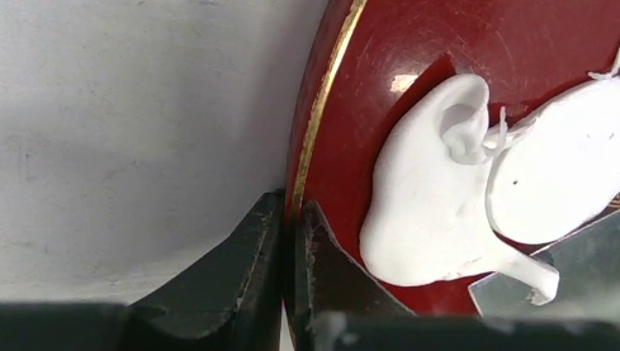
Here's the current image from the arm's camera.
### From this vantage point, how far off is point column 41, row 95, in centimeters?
Around 11.2 centimeters

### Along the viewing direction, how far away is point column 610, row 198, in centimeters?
Around 19.5 centimeters

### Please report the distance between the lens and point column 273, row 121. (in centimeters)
Around 13.7 centimeters

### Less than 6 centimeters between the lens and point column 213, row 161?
Nope

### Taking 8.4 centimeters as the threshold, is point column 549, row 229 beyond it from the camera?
Yep

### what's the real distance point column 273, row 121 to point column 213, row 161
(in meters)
Around 0.018 meters

